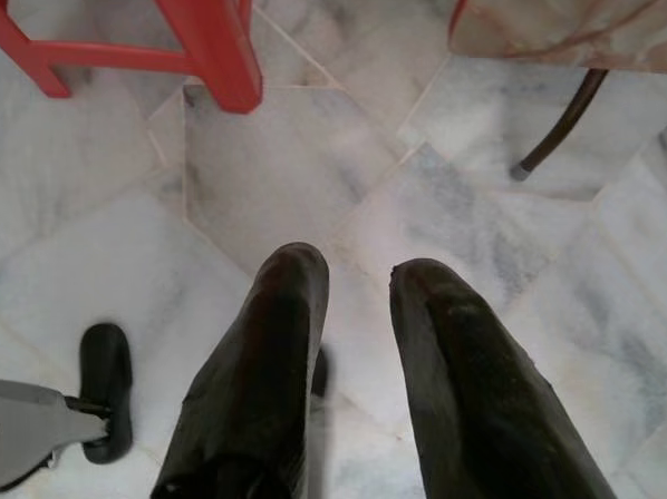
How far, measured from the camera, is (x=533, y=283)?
26.73 inches

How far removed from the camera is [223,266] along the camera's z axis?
66.7cm

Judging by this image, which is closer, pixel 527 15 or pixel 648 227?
pixel 527 15

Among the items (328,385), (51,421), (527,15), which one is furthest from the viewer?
(328,385)

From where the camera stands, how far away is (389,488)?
653mm

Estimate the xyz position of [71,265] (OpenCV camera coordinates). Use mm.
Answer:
(-390, 24, 659)

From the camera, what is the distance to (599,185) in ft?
2.269

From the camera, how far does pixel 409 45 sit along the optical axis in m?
0.701

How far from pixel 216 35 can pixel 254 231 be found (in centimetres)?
27.2

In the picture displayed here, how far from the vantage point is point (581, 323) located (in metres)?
0.679

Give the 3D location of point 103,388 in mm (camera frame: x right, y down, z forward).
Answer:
(-311, 187, 598)

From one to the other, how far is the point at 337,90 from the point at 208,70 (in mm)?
207

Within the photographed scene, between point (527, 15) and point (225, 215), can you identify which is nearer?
point (527, 15)

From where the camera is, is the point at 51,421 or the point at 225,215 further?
the point at 225,215

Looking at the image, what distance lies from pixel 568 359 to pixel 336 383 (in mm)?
348

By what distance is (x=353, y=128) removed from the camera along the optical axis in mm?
687

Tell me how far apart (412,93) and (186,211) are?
387mm

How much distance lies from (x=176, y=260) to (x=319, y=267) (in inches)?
24.22

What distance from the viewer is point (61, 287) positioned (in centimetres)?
65.6

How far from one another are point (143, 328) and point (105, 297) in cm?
7.2

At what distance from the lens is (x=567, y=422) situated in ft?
0.207

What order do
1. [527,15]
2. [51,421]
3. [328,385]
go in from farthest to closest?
1. [328,385]
2. [51,421]
3. [527,15]

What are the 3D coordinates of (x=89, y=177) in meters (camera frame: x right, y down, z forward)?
(-0.369, -0.108, 0.670)
